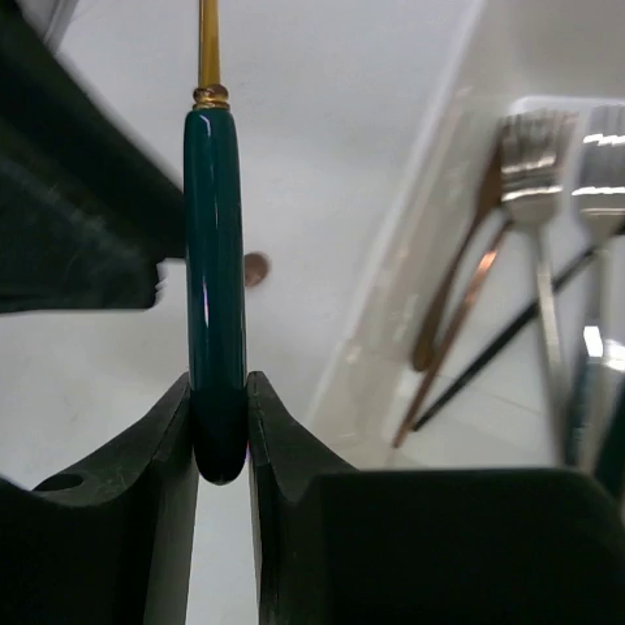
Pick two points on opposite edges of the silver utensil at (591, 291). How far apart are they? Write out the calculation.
Real size ≈ 19.8 cm
Opposite edges: (566, 458), (619, 105)
Size in the image = √((619 - 566)² + (458 - 105)²) = 357 px
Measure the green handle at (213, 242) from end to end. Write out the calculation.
Real size ≈ 8.6 cm
Opposite edges: (210, 109), (220, 481)
Size in the image = √((220 - 210)² + (481 - 109)²) = 372 px
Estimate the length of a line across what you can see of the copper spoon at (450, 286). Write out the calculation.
Real size ≈ 13.4 cm
Opposite edges: (416, 370), (501, 166)
Size in the image = √((501 - 416)² + (370 - 166)²) = 221 px
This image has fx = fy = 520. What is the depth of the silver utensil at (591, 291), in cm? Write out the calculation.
Depth = focal length × real size / size in the image = 520 × 19.8 / 357 = 28.8 cm
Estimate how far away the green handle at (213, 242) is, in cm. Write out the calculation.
Depth = focal length × real size / size in the image = 520 × 8.6 / 372 = 12.0 cm
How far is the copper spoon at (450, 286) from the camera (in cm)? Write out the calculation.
Depth = focal length × real size / size in the image = 520 × 13.4 / 221 = 31.5 cm
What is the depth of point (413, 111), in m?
0.362
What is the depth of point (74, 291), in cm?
11.2
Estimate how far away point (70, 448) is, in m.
0.478
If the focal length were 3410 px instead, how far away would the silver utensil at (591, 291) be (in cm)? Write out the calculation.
Depth = focal length × real size / size in the image = 3410 × 19.8 / 357 = 189.1 cm
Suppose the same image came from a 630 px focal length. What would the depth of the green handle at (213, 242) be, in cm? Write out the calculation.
Depth = focal length × real size / size in the image = 630 × 8.6 / 372 = 14.6 cm
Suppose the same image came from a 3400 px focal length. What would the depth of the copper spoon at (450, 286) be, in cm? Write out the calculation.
Depth = focal length × real size / size in the image = 3400 × 13.4 / 221 = 206.2 cm
